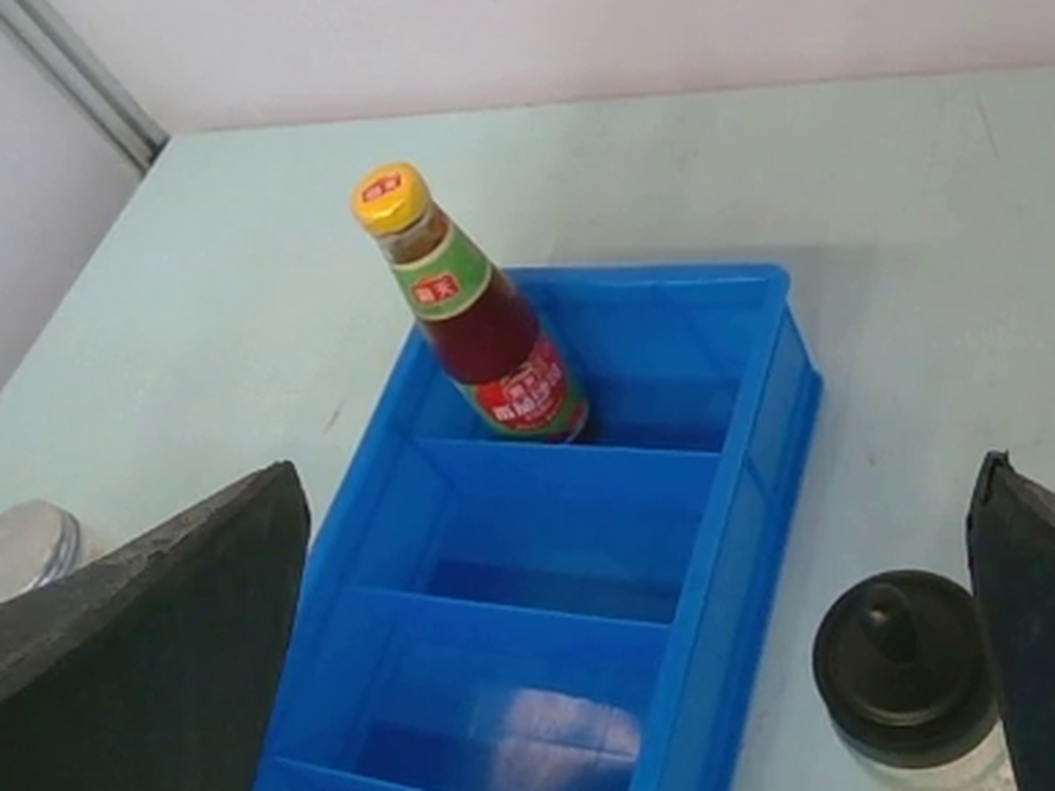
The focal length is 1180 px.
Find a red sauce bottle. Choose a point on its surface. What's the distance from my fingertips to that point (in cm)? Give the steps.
Where the fingertips would meet: pixel (631, 494), depth: about 14.9 cm
Red sauce bottle: pixel (494, 347), depth: about 54.9 cm
Forward = object depth - fingertip depth = 54.9 - 14.9 = 40.0 cm
Right of the fingertips: about -6.8 cm
Down from the fingertips: about -2.3 cm
Straight-line distance = sqrt(forward^2 + right^2 + down^2) = sqrt(40.0^2 + (-6.8)^2 + (-2.3)^2) = 40.6 cm
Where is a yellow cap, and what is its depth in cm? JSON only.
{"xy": [391, 195], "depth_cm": 49.4}
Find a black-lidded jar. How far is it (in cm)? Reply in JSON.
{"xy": [895, 647], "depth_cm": 38.2}
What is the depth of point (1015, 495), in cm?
13.1
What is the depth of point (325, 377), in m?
0.738
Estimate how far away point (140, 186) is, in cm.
96.1
